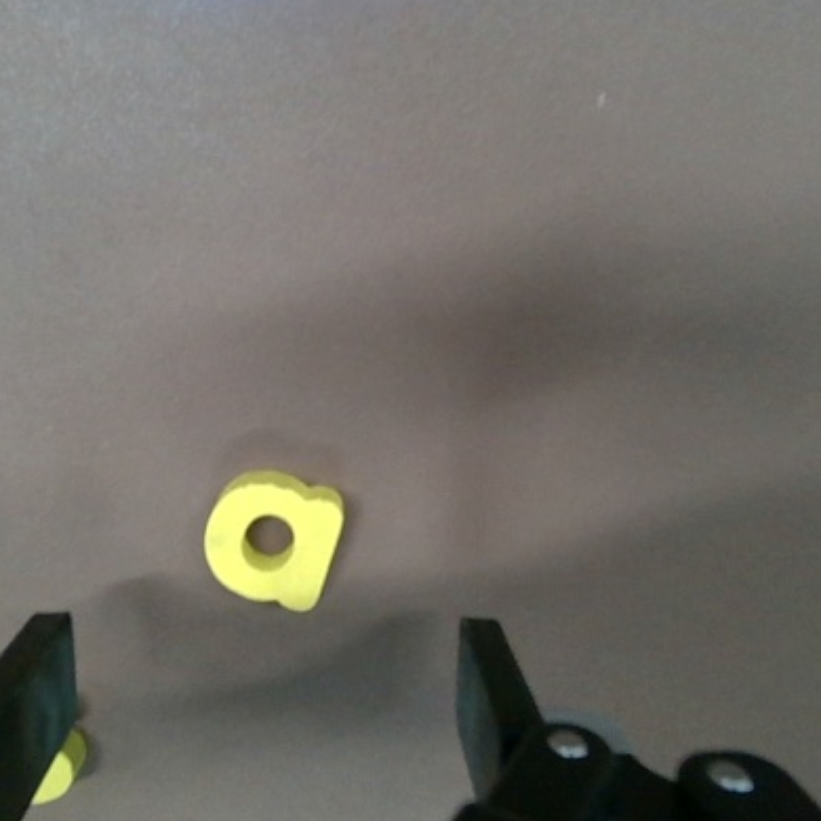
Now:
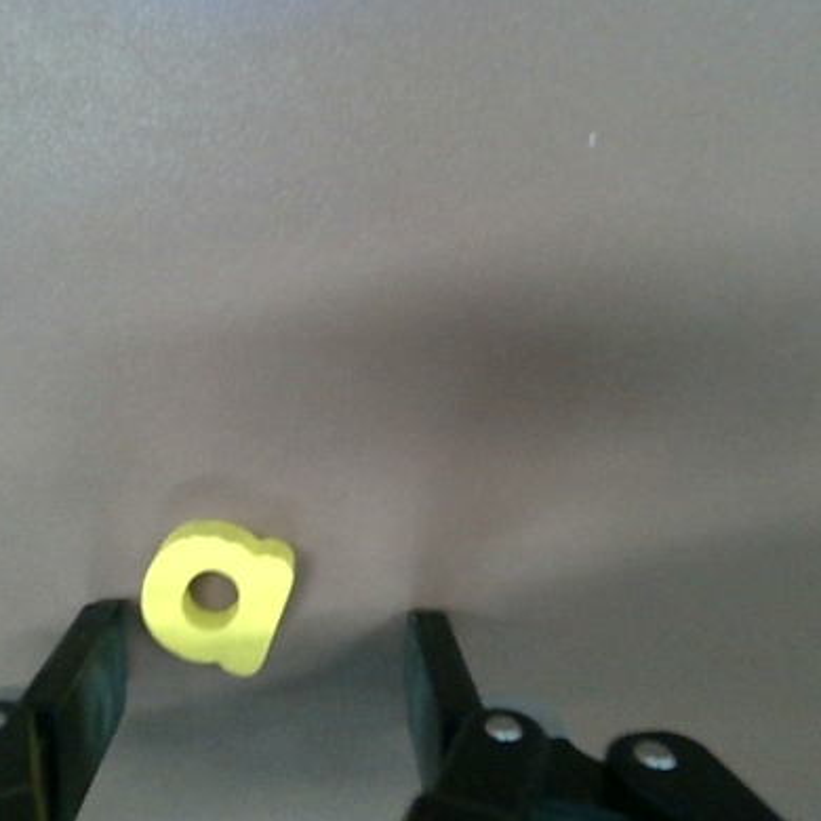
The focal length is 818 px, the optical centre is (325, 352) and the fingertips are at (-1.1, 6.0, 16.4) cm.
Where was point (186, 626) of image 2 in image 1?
[246, 568]
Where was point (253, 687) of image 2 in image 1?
[308, 625]
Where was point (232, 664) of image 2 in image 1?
[290, 601]
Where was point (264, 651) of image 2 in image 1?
[318, 588]
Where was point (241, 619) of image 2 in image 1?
[296, 559]
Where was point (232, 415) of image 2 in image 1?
[280, 373]
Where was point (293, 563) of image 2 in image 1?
[342, 506]
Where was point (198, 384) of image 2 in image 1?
[247, 345]
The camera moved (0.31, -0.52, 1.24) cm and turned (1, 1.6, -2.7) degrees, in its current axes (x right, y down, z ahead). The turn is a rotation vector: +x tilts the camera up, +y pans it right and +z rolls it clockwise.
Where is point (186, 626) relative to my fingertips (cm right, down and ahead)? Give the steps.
Same point in image 1: (246, 568)
Lens distortion: small
Without the rotation = (246, 568) rotated by (-1, -1.6, 2.7) degrees = (212, 580)
Parallax in y = 580 - 626 = -46 px
Pixels from centre = 580 - 352 = 228 px
Depth = (focal length × move down - pixels from centre × move ahead) / parallax = (818 × (-0.52) - 228 × 1.24) / (-46) = (-425.36 - 282.72) / (-46) = -708.08 / (-46) = 15.4 cm
Right of the camera = (x - centre x) × depth / focal length = (186 - 325) × 15.4 / 818 = -2.6 cm
Down from the camera = (y - centre y) × depth / focal length = (626 - 352) × 15.4 / 818 = 5.2 cm
From the fingertips = (right, down, depth) - fingertips = (-2.6, 5.2, 15.4) - (-1.1, 6.0, 16.4) = (-1.5, -0.8, -1.0) cm
Between the fingers? yes
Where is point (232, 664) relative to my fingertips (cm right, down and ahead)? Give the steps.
Same point in image 1: (290, 601)
Lens distortion: small
Without the rotation = (290, 601) rotated by (-1, -1.6, 2.7) degrees = (255, 615)
Parallax in y = 615 - 664 = -49 px
Pixels from centre = 615 - 352 = 263 px
Depth = (focal length × move down - pixels from centre × move ahead) / parallax = (818 × (-0.52) - 263 × 1.24) / (-49) = (-425.36 - 326.12) / (-49) = -751.48 / (-49) = 15.3 cm
Right of the camera = (x - centre x) × depth / focal length = (232 - 325) × 15.3 / 818 = -1.7 cm
Down from the camera = (y - centre y) × depth / focal length = (664 - 352) × 15.3 / 818 = 5.8 cm
From the fingertips = (right, down, depth) - fingertips = (-1.7, 5.8, 15.3) - (-1.1, 6.0, 16.4) = (-0.6, -0.2, -1.1) cm
Between the fingers? yes
